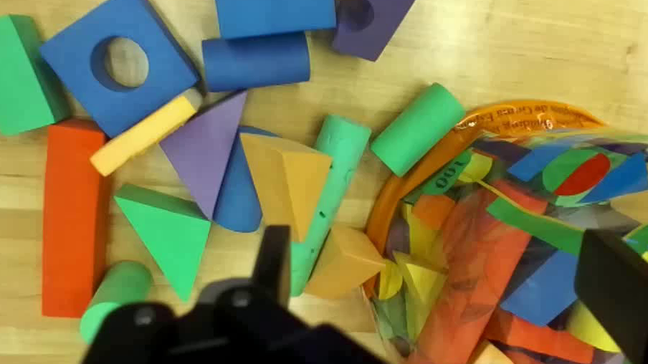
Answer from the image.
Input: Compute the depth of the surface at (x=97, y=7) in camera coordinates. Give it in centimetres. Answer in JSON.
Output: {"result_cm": 36}
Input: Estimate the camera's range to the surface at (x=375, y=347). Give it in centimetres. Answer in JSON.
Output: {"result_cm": 50}
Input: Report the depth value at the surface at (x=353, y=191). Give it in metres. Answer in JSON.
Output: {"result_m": 0.45}
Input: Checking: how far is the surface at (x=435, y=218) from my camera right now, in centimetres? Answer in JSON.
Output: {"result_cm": 39}
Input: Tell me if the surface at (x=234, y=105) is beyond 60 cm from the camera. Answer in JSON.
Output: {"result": false}
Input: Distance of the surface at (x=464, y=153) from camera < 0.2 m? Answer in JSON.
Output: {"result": false}
